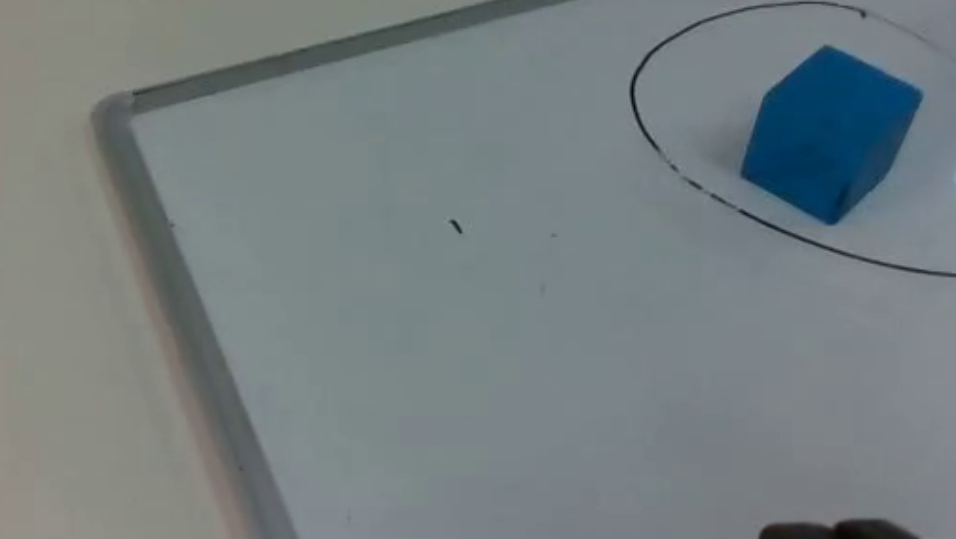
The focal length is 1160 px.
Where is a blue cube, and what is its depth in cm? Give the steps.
Location: (831, 133)
Opposite edges: (791, 204), (862, 61)
Span in the image = sqrt((862 - 791)^2 + (204 - 61)^2) = 160 px
Actual span: about 6.9 cm
Distance = focal length * actual span / span in the image = 1160 * 6.9 / 160 = 50.0 cm
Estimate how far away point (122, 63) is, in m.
0.612
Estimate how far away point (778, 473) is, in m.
0.441
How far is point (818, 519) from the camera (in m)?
0.428
